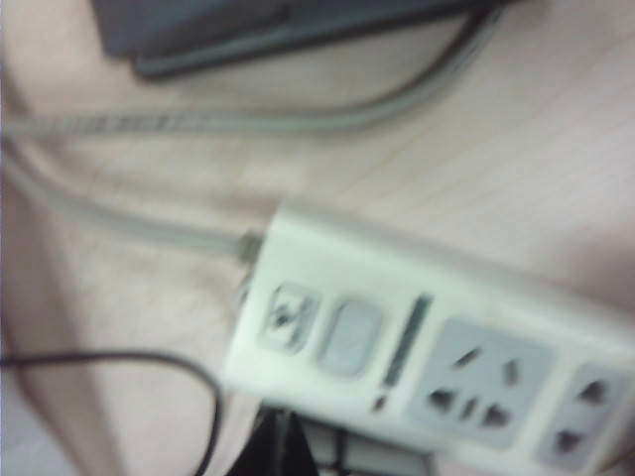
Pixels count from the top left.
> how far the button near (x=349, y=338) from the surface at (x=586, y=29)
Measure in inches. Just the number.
4.8
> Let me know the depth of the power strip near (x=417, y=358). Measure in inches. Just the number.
5.1
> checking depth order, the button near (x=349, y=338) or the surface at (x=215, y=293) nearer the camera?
button near (x=349, y=338)
